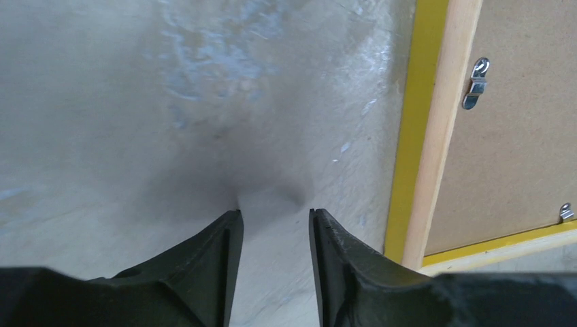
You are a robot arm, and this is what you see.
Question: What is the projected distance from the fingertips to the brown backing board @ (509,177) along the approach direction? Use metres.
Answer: Approx. 0.040 metres.

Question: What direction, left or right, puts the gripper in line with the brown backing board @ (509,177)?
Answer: Right!

